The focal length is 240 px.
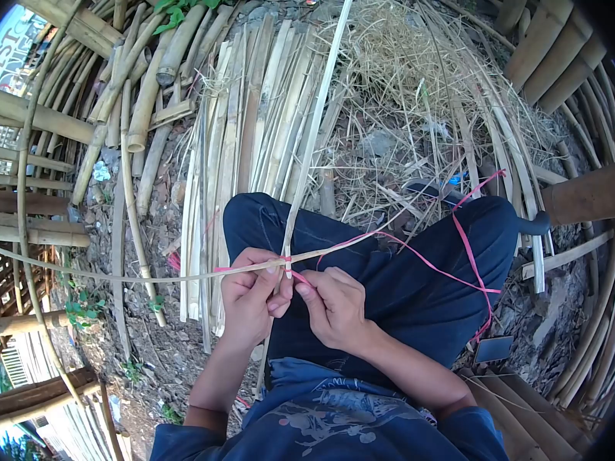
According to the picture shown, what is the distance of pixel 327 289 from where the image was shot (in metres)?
0.250

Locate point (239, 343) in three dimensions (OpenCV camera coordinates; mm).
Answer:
(-78, 130, 243)

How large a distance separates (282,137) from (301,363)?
531 mm

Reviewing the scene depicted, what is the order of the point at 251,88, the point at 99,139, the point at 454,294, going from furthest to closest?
1. the point at 99,139
2. the point at 251,88
3. the point at 454,294

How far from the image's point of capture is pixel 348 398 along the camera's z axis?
276mm

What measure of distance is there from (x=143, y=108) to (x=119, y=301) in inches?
30.07

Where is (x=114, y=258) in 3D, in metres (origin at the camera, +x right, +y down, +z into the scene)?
(-0.807, 0.111, 0.744)

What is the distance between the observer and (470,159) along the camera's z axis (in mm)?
502

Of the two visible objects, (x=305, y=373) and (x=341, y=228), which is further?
(x=341, y=228)

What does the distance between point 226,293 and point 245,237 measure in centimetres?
22.3

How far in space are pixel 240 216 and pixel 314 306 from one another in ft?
0.885

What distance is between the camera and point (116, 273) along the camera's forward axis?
0.751m

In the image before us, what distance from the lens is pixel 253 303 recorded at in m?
0.234

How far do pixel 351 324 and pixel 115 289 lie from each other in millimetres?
1023

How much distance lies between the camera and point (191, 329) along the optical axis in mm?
690

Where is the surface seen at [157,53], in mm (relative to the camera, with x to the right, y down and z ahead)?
(-555, -687, 573)

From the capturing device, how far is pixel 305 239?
1.587 feet

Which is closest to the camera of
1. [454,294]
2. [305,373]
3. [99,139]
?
[454,294]

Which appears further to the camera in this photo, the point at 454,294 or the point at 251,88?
the point at 251,88

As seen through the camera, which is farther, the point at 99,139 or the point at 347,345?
the point at 99,139

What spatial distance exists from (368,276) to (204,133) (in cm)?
60.1

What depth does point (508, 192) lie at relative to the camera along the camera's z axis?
40.7 centimetres

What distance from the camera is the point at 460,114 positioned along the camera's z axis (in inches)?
19.73
